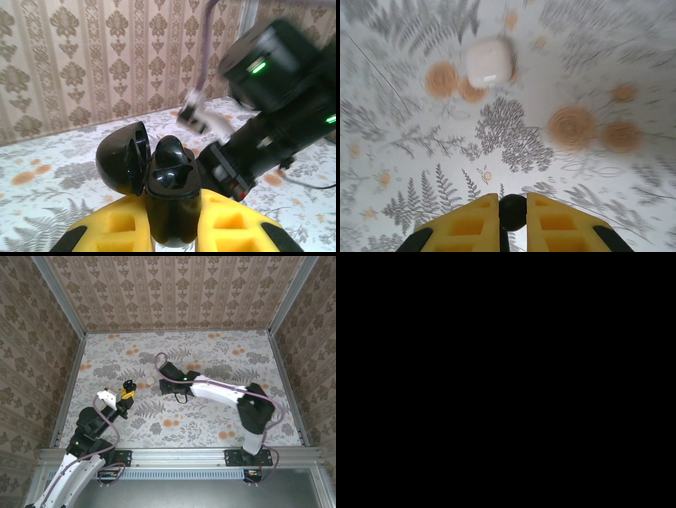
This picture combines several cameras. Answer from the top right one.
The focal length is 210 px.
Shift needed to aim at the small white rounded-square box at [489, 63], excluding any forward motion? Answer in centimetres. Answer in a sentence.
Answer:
The in-plane displacement between the gripper axis and the small white rounded-square box at [489, 63] amounts to 1.9cm left and 4.4cm up.
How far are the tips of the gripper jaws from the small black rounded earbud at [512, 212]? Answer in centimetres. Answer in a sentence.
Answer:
From the fingertips, the distance to the small black rounded earbud at [512, 212] comes to 0.9cm.
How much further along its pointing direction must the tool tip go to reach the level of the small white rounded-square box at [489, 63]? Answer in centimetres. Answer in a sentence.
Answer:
To be level with the small white rounded-square box at [489, 63], the gripper must still advance 13.0cm.
